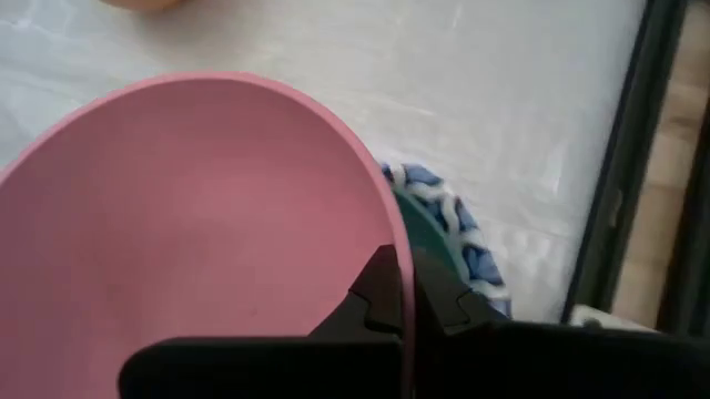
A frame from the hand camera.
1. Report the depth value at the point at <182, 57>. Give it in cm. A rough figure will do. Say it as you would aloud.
Thirty-three centimetres
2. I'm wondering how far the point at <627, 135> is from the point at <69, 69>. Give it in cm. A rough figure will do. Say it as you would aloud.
Forty-eight centimetres
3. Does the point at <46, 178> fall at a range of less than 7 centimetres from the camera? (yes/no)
No
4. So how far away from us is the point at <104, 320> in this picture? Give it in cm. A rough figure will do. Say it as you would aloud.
Fifteen centimetres
